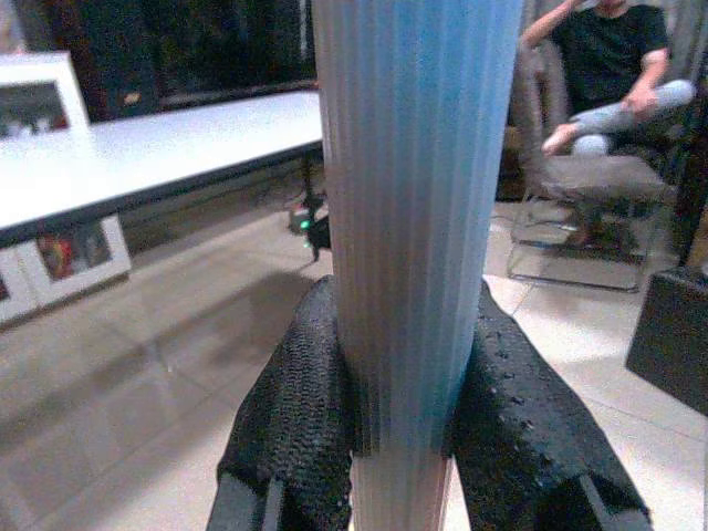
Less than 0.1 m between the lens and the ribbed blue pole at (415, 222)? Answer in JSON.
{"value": true}
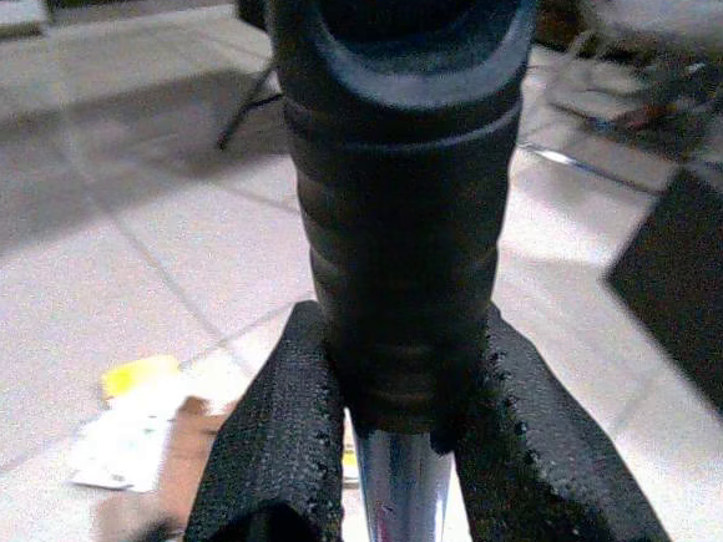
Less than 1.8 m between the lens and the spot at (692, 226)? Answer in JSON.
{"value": true}
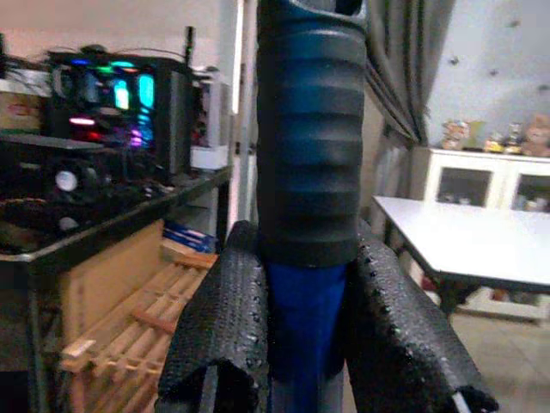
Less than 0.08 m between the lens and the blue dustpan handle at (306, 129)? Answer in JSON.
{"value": true}
